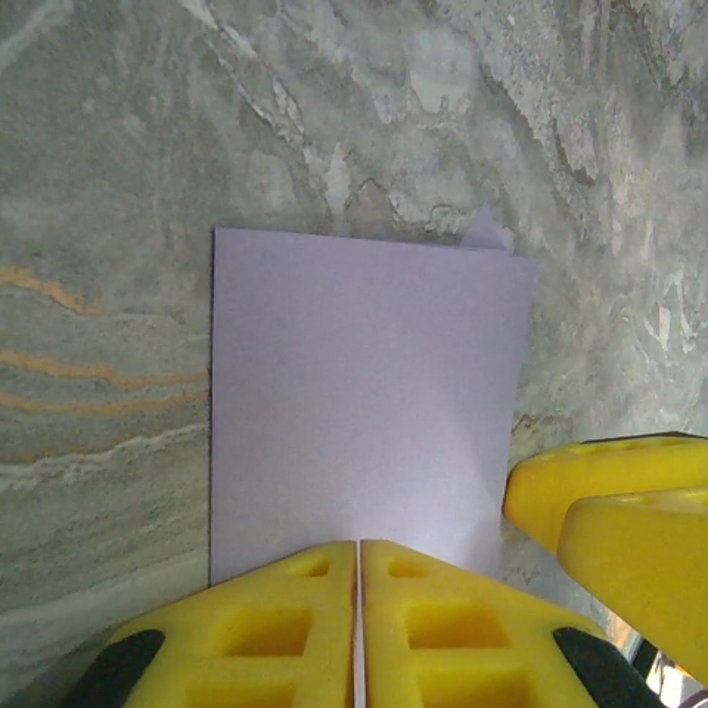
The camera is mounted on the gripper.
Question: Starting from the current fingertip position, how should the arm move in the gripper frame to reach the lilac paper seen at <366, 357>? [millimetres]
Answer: right 2mm / up 29mm / forward 20mm

